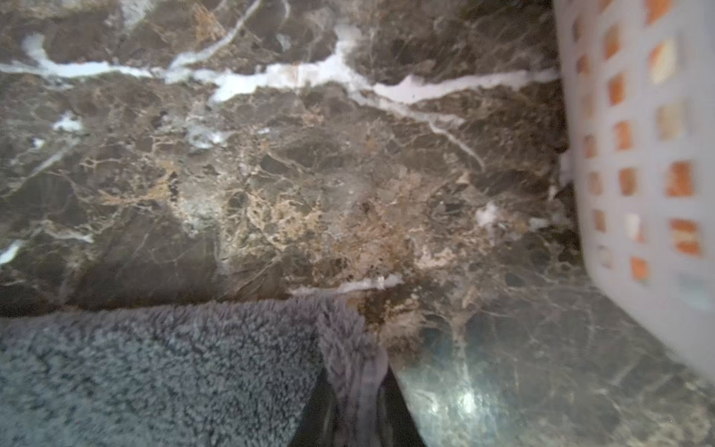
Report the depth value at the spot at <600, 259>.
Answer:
Measured from the camera, the spot at <600, 259> is 8.3 centimeters away.
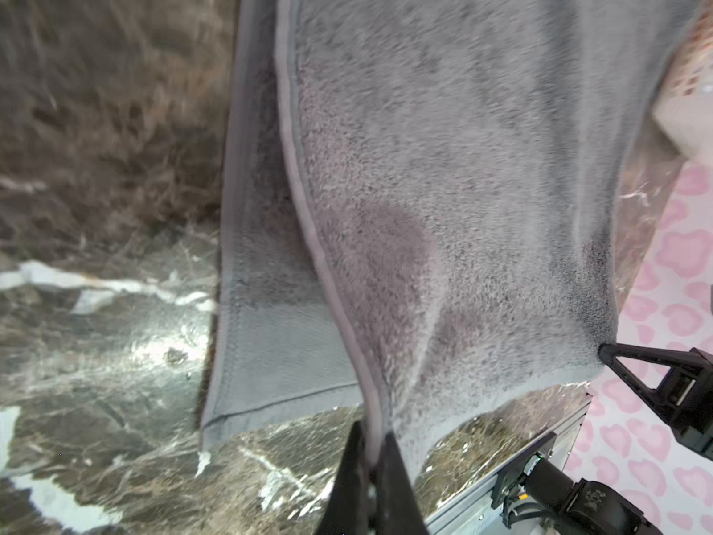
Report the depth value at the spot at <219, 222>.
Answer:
Measured from the camera, the spot at <219, 222> is 13.2 centimeters away.
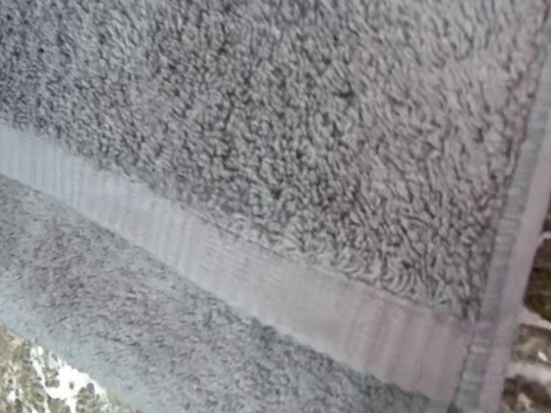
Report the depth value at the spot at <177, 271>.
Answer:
Measured from the camera, the spot at <177, 271> is 16.9 centimeters away.
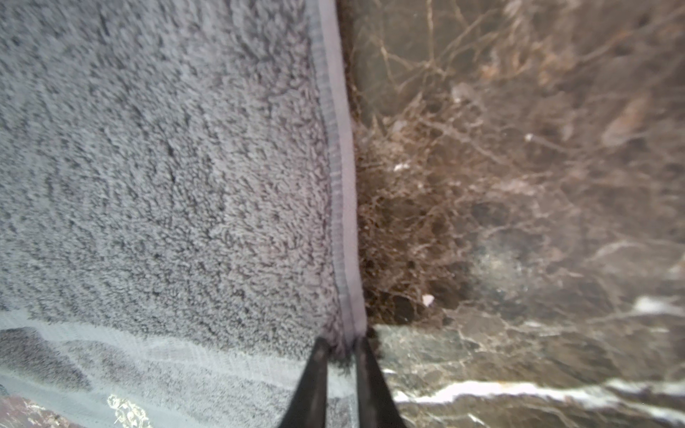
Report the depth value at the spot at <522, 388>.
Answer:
Measured from the camera, the spot at <522, 388> is 9.7 centimeters away.
